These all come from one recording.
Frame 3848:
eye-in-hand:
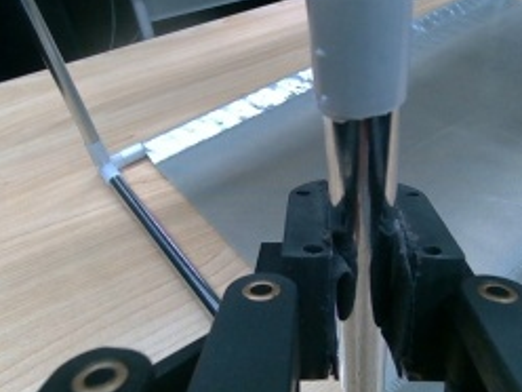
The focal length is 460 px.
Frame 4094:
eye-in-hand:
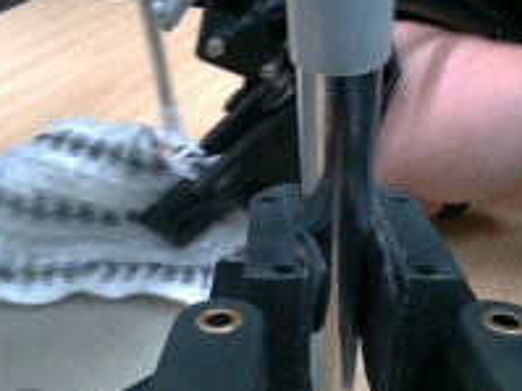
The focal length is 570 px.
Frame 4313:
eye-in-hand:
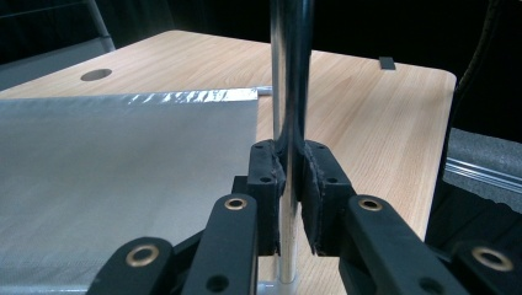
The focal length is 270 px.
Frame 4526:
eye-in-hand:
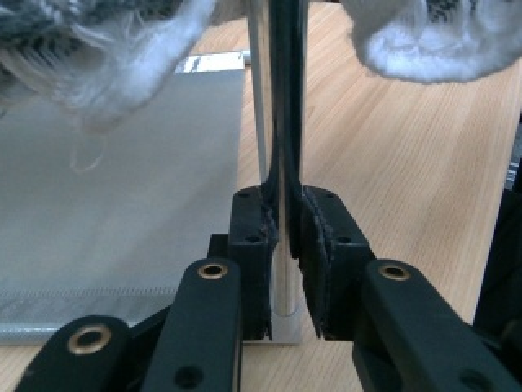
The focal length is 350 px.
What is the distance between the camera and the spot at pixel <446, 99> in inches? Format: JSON {"estimate_in": 10.7}
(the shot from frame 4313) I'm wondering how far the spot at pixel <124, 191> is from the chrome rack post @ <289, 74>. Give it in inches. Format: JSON {"estimate_in": 8.4}
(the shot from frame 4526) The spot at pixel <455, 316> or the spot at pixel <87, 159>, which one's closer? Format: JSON {"estimate": "spot at pixel <455, 316>"}
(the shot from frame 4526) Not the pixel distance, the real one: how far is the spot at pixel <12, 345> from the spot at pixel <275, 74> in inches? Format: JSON {"estimate_in": 6.5}
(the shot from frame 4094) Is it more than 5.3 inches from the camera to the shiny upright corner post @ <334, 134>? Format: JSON {"estimate": false}
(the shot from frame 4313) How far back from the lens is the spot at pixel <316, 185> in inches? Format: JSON {"estimate_in": 3.2}
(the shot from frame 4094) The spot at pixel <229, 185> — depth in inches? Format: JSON {"estimate_in": 9.5}
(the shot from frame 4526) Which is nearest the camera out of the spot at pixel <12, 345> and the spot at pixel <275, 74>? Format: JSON {"estimate": "spot at pixel <275, 74>"}
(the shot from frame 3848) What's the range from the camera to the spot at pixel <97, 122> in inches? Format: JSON {"estimate_in": 15.2}
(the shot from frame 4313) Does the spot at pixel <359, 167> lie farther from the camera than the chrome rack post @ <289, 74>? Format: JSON {"estimate": true}
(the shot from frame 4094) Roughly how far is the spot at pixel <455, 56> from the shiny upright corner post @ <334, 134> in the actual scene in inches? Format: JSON {"estimate_in": 6.2}
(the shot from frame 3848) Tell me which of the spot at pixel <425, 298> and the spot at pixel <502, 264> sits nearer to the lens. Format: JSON {"estimate": "spot at pixel <425, 298>"}
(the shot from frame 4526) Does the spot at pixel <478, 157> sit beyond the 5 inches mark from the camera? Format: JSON {"estimate": true}
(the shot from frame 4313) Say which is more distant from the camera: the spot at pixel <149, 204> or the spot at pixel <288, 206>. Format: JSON {"estimate": "spot at pixel <149, 204>"}
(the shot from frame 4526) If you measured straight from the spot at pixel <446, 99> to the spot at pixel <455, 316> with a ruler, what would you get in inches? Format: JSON {"estimate_in": 10.1}
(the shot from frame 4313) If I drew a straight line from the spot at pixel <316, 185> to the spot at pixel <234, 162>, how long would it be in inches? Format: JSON {"estimate_in": 7.1}
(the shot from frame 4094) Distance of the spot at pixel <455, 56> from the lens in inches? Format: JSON {"estimate_in": 8.6}
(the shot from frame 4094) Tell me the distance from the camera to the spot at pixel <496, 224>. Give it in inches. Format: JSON {"estimate_in": 11.1}
